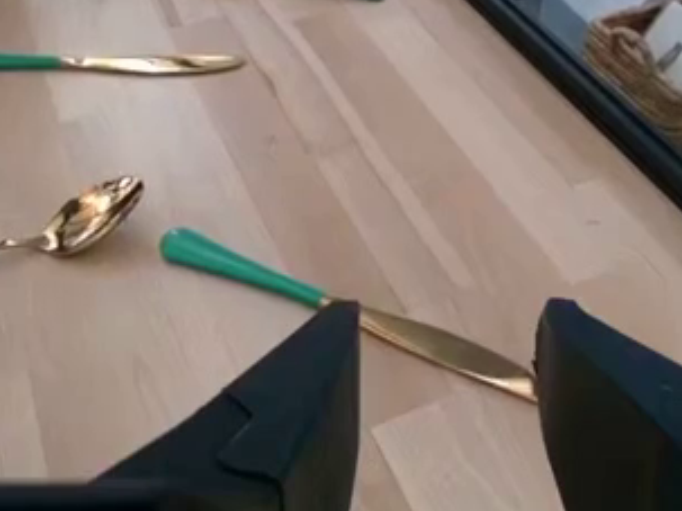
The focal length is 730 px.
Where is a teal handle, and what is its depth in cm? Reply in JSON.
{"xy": [187, 248], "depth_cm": 40.9}
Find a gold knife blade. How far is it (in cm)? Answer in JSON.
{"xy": [142, 66], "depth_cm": 52.6}
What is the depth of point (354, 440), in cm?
9.3
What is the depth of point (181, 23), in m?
0.573
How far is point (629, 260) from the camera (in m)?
0.426
